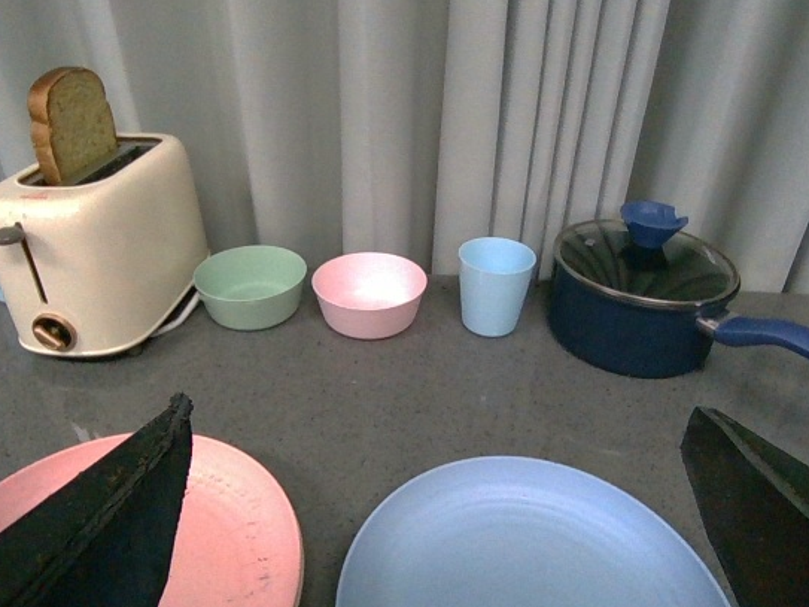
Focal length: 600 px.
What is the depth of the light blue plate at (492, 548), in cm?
36.7
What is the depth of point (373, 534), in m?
0.37
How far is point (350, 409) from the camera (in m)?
0.51
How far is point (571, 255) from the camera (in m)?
0.56
